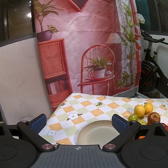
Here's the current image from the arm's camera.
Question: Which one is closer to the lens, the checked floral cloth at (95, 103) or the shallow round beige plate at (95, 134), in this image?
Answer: The shallow round beige plate is closer.

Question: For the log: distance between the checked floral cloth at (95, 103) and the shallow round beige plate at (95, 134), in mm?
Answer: Estimated: 245mm.

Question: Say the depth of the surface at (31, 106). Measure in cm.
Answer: Approximately 115.4cm.

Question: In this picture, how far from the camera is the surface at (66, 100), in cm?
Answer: It's 68.7cm away.

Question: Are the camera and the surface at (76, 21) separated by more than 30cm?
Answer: yes

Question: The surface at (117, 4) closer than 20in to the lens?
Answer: no

